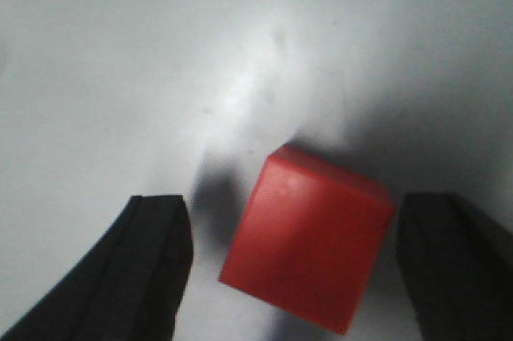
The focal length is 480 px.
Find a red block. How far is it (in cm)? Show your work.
Location: (316, 217)
Endpoints: (245, 211), (371, 263)
Size in the image = sqrt((371 - 245)**2 + (263 - 211)**2) = 136 px
True size ~ 3.3 cm
Depth = focal length * true size / size in the image = 480 * 3.3 / 136 = 11.6 cm
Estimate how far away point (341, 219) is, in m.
0.116
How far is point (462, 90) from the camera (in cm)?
15.3
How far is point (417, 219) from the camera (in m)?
0.105
